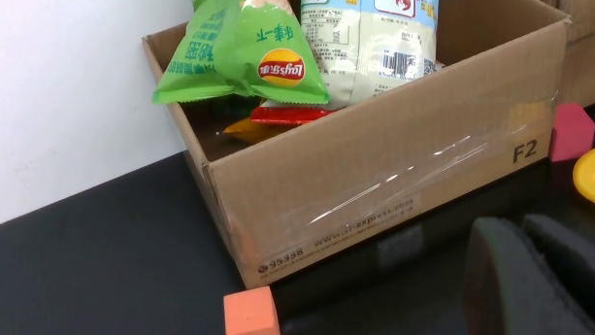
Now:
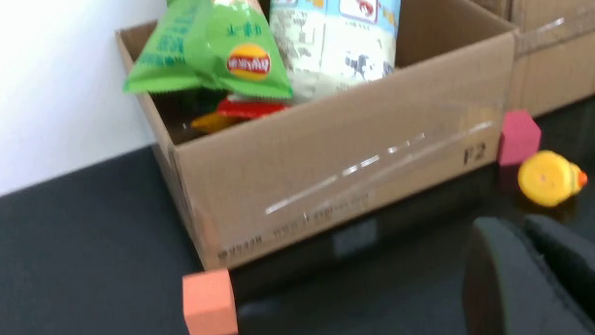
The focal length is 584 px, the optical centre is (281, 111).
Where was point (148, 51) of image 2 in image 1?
[176, 60]
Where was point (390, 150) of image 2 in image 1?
[435, 153]
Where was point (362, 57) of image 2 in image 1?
[401, 55]
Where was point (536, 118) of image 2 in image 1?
[588, 110]
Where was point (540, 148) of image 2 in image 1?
[593, 142]
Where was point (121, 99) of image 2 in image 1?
[150, 107]
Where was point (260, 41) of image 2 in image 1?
[292, 45]
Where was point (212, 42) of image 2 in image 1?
[242, 48]
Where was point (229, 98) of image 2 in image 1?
[262, 105]
